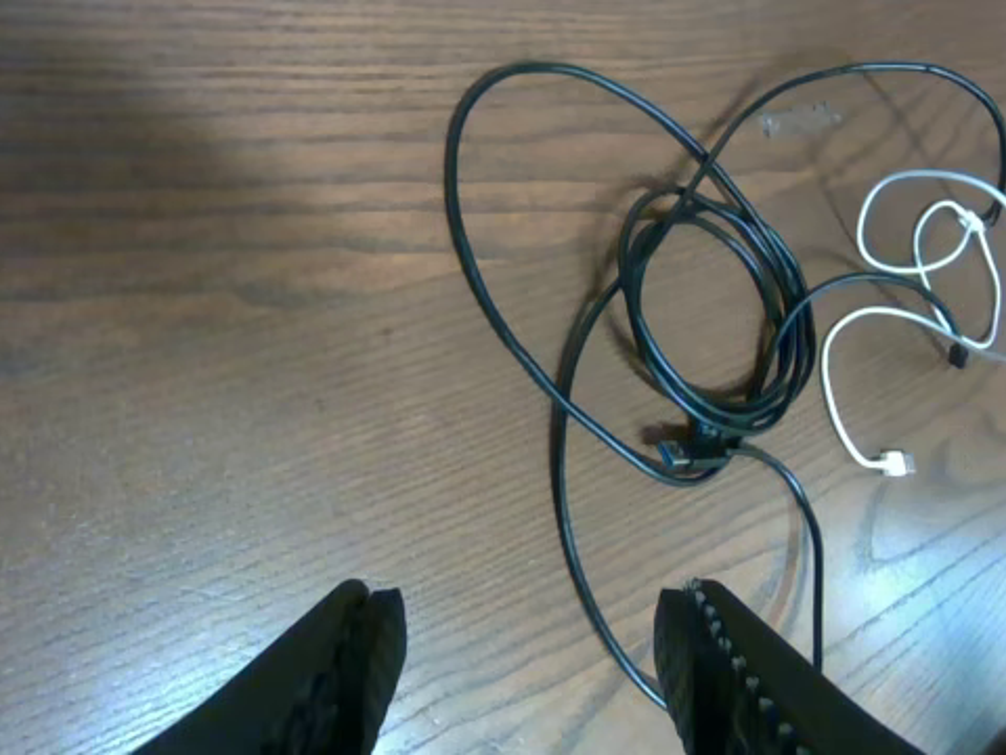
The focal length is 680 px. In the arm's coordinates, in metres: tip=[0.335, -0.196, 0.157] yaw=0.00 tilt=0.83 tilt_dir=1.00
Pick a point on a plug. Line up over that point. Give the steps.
Plug: at (898, 462)
Going straight down, the gripper lands at: (281, 562)
Error right in the picture ≈ 0.361 m
Error up in the picture ≈ 0.054 m
Picture right, in the arm's axes = (cos(yaw), sin(yaw)) = (cos(0.00), sin(0.00)) = (1.000, 0.000)
Picture up, in the arm's axes = (-sin(yaw), cos(yaw)) = (0.000, 1.000)
Move = error right × picture right + error up × picture up = 0.361 × (1.000, 0.000) + 0.054 × (0.000, 1.000) = (0.361, 0.054) m
Target = tip + move = (0.335, -0.196) + (0.361, 0.054) = (0.696, -0.142) m
Distance to move = √(0.361² + 0.054²) = 0.365 m
Already lined up (within 0.02 m)? 0.365 ≥ 0.02, so no
